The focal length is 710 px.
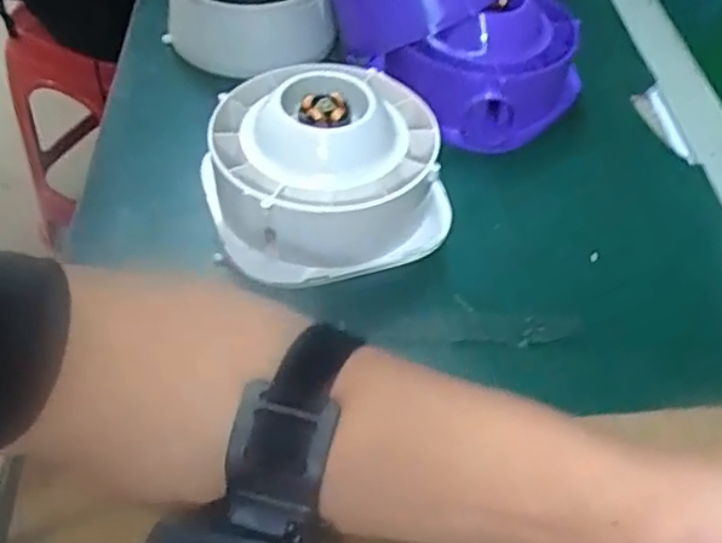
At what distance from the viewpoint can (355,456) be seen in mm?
253

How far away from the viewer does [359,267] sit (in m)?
0.401

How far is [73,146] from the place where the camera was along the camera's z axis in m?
1.424

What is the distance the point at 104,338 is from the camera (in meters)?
0.295

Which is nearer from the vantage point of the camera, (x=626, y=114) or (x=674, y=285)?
(x=674, y=285)

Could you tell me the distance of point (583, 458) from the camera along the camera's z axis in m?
0.237

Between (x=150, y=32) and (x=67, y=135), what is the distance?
904 mm

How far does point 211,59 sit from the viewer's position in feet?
1.928

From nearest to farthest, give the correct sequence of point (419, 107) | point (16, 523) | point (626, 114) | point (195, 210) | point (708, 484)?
point (708, 484) < point (16, 523) < point (419, 107) < point (626, 114) < point (195, 210)

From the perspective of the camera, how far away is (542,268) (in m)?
0.402

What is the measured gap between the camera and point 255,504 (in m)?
0.256

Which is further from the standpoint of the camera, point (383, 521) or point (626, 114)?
point (626, 114)

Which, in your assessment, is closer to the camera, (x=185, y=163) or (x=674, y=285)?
(x=674, y=285)

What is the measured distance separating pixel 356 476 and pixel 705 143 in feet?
1.211

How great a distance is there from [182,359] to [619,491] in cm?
17.7

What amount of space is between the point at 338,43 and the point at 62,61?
751mm

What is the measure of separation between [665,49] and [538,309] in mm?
300

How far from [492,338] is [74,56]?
95.8 centimetres

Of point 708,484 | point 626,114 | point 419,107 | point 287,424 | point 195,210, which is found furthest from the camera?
point 195,210

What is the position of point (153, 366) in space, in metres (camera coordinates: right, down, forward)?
(-0.088, 0.040, 0.301)

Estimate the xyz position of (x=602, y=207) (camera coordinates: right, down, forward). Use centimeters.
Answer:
(14.2, -3.7, 42.0)

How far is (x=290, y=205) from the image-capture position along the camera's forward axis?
0.371 m

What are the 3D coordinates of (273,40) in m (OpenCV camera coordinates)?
(-0.065, -0.170, 0.525)
